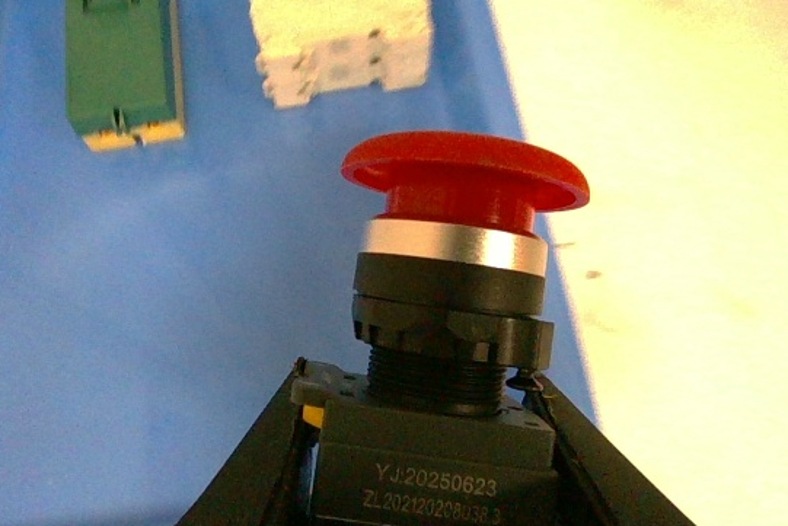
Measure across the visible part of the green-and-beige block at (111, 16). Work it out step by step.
Real span ≈ 4.8 cm
Opposite edges: (64, 21), (176, 11)
Span in pixels = √((176 − 64)² + (21 − 11)²) = 112 px
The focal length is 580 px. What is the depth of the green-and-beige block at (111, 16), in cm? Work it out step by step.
Distance = focal length × real span / span in pixels = 580 × 4.8 / 112 = 24.9 cm
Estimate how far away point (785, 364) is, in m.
0.228
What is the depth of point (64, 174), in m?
0.257
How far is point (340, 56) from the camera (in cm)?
24.5
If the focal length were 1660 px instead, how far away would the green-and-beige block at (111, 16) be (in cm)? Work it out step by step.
Distance = focal length × real span / span in pixels = 1660 × 4.8 / 112 = 71.1 cm
